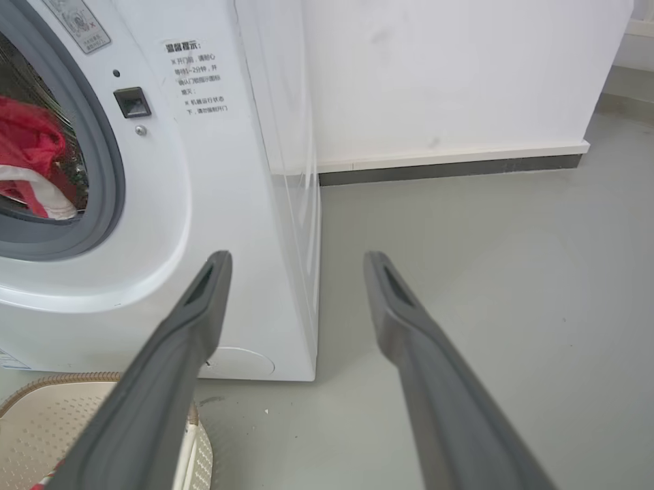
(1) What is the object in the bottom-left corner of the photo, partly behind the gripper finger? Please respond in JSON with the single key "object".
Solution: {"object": "basket"}
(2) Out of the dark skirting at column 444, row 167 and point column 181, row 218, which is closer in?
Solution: Point column 181, row 218.
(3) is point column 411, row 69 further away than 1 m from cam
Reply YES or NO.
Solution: NO.
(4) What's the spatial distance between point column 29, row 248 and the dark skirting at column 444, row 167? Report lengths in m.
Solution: About 0.909 m.
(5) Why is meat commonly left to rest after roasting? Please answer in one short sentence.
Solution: Resting helps the meat retain its juices when it is carved.
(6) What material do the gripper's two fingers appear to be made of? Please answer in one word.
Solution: Plastic
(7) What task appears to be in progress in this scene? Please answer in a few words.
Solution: Doing the laundry
